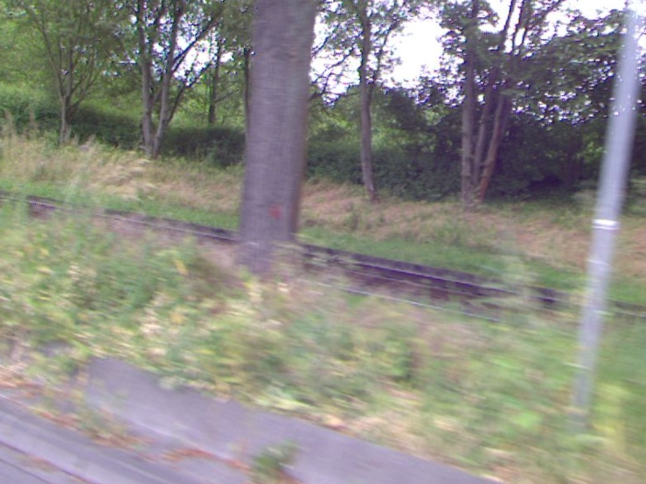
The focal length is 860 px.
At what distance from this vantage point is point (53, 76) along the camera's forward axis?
107ft

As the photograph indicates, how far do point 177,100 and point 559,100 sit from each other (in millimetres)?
12635

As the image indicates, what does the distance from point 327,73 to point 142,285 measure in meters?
24.6

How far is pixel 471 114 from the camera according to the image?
74.8ft

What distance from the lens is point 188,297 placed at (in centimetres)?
652

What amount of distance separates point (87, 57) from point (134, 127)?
128 inches

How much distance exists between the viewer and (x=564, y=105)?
21845 mm

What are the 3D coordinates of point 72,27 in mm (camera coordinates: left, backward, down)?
(8292, -29724, -6942)

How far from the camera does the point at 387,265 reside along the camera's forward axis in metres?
17.8

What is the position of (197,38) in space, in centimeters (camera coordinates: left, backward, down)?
(410, -2892, -651)

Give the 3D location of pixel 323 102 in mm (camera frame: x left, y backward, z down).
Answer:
(-47, -27993, -4356)

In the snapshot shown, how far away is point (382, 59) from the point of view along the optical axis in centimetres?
2406

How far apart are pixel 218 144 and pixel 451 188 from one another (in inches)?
346

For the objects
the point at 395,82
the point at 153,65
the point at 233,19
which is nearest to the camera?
the point at 233,19

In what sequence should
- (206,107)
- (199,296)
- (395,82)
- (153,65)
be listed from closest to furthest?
(199,296), (395,82), (153,65), (206,107)

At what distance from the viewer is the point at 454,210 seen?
21149mm

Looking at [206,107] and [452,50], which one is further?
[206,107]

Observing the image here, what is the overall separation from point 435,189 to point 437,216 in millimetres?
3112

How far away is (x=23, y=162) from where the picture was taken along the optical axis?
2826 cm

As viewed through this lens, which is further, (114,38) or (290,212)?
(114,38)

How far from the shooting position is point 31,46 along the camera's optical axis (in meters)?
38.4

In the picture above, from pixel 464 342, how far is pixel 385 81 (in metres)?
23.7

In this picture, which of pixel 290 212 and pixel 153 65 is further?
pixel 153 65
